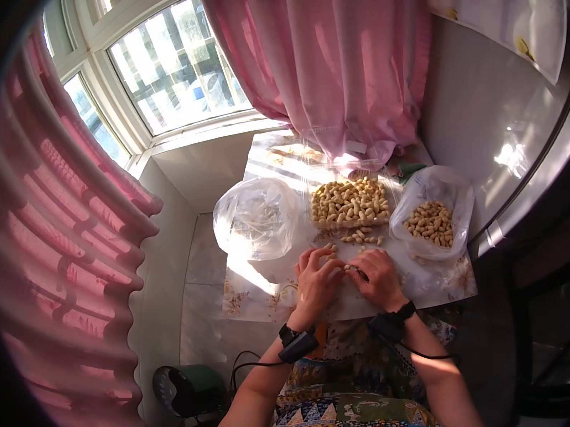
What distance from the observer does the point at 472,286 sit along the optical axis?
343 mm

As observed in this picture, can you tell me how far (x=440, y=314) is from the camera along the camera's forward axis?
374 mm

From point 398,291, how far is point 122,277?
2.851 feet

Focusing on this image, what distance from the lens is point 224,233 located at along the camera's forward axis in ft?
1.63

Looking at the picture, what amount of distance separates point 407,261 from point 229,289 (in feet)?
1.35

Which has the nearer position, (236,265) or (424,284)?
(424,284)

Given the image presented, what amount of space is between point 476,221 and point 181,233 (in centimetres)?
128.2

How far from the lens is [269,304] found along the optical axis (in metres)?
0.44

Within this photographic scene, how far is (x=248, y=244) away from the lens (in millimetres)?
533

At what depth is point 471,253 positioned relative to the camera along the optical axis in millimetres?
382

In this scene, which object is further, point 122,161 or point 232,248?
point 122,161

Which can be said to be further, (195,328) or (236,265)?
(195,328)

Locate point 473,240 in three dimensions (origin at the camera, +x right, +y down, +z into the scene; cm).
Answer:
(45.1, 6.9, 37.6)

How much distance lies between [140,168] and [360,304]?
3.467ft

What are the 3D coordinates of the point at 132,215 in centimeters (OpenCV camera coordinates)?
(-60.4, 1.0, 70.5)

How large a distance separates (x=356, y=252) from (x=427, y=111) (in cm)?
53.0

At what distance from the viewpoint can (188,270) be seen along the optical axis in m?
1.13

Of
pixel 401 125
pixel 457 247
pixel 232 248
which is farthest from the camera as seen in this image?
pixel 401 125

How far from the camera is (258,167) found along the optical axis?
0.67 m

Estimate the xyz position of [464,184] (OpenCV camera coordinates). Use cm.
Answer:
(43.3, -7.0, 39.4)

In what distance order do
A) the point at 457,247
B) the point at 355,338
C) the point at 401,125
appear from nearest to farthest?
the point at 457,247 < the point at 355,338 < the point at 401,125

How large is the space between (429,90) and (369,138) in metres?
0.29

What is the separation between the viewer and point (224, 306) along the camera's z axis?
0.46m
